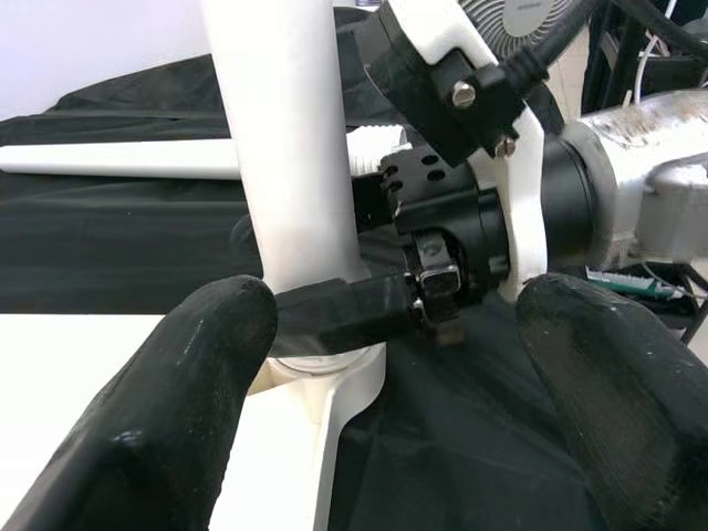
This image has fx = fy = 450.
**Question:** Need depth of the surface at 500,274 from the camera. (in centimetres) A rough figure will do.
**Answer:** 14 cm

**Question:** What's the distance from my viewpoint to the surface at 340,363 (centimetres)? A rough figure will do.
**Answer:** 19 cm

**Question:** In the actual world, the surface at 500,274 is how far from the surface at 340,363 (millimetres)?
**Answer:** 80 mm

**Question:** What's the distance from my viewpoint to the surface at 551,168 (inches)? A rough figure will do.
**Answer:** 6 in

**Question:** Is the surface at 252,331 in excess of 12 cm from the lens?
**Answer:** Nope

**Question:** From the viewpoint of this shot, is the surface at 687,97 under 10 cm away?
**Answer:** Nope

